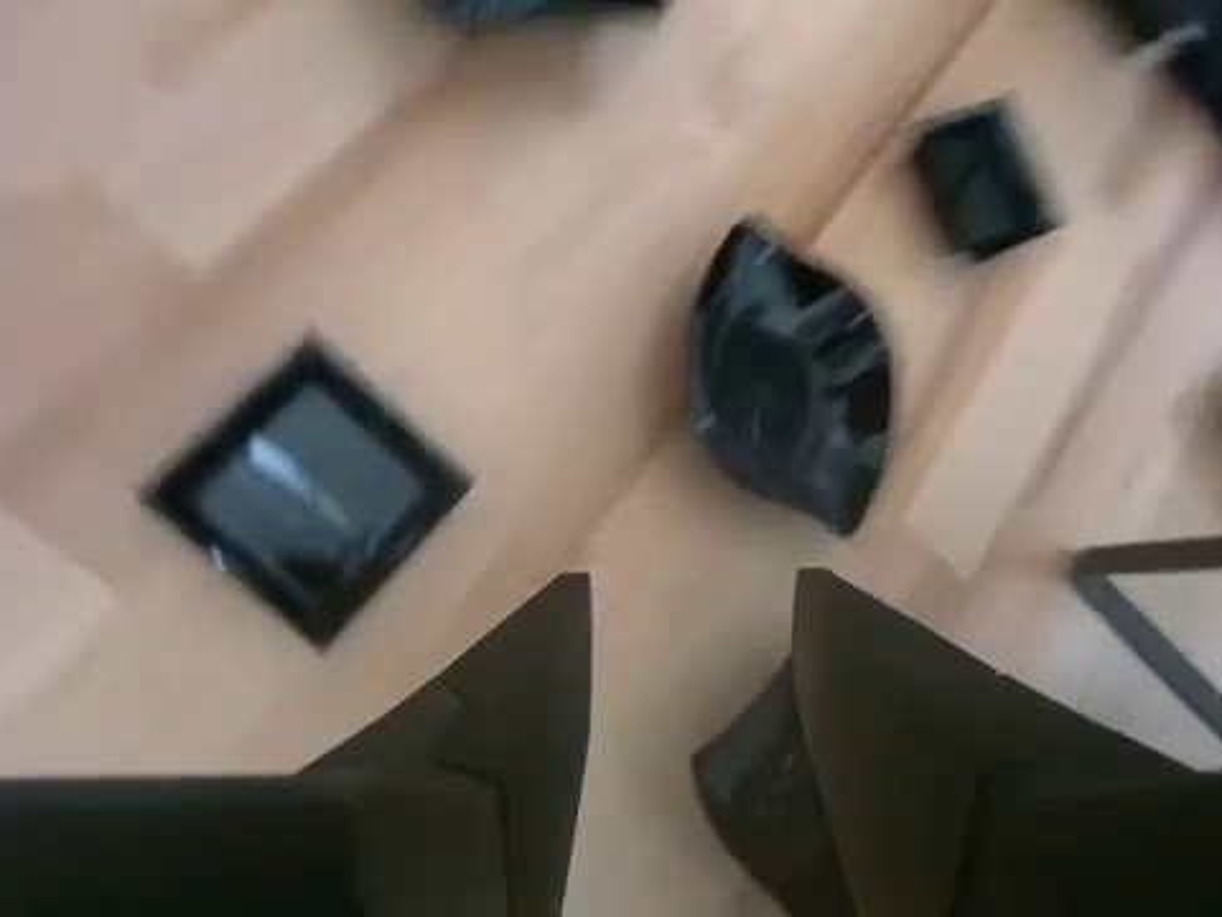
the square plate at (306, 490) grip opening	6.2 cm.
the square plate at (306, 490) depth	23.0 cm.
